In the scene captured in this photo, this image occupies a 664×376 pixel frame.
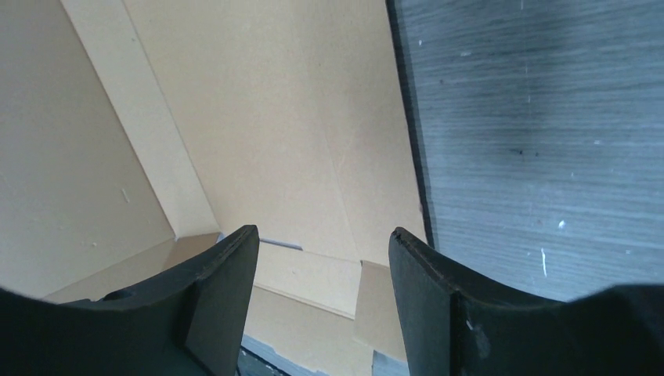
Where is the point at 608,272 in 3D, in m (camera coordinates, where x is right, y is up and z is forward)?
(0.130, -0.037, 0.155)

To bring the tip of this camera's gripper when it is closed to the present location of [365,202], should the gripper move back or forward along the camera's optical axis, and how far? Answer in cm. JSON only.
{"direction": "forward", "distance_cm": 7.6}

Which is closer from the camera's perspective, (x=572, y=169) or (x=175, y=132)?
(x=572, y=169)

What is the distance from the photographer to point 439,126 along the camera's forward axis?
0.17 m

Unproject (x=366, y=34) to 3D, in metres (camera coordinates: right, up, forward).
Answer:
(0.020, 0.080, 0.172)

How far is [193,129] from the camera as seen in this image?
0.31 m

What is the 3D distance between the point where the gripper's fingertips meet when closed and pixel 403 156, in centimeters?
7.3

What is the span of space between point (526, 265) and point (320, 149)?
0.14 metres

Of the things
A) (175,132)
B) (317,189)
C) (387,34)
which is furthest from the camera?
(175,132)

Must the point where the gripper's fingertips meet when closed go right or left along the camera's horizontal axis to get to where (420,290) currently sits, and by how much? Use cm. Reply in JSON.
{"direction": "right", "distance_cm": 3.0}

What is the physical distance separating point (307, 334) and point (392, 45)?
283mm

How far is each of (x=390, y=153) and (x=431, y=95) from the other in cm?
4.2

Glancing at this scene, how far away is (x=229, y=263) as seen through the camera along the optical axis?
107 mm

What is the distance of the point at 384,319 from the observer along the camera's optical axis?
26.0cm

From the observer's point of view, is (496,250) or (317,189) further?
(317,189)

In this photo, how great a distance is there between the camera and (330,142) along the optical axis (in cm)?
21.9

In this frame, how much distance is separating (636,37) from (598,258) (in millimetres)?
95

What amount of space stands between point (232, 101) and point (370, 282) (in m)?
0.17

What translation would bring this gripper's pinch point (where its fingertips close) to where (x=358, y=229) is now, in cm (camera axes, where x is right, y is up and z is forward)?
(2.4, -0.8, 9.1)

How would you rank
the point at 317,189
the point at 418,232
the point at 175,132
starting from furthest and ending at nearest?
1. the point at 175,132
2. the point at 317,189
3. the point at 418,232

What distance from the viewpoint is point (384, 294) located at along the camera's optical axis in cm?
25.6

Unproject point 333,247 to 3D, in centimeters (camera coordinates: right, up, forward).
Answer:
(0.4, -4.4, 26.7)

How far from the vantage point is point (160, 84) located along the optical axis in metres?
0.31

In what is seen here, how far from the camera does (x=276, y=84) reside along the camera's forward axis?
0.734 feet

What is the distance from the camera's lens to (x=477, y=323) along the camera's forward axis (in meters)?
0.06

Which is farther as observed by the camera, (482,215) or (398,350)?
(398,350)

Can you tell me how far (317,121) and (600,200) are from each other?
0.15 m
